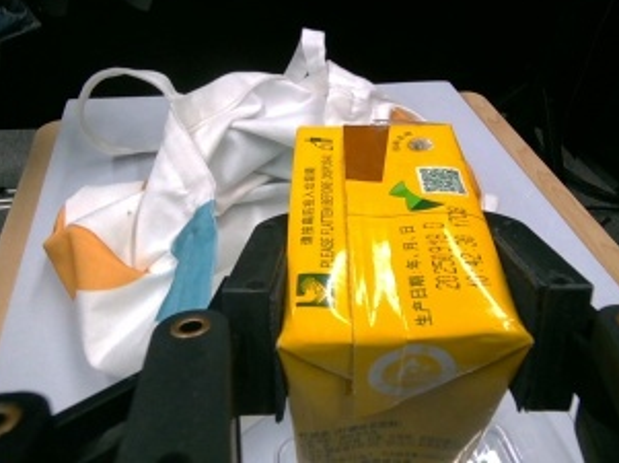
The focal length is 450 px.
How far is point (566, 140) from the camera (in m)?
1.579
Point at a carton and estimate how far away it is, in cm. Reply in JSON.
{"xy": [406, 340], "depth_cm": 6.2}
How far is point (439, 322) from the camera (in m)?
0.063
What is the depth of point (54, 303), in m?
0.344
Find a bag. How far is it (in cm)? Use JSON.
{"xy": [144, 241], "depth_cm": 33.5}
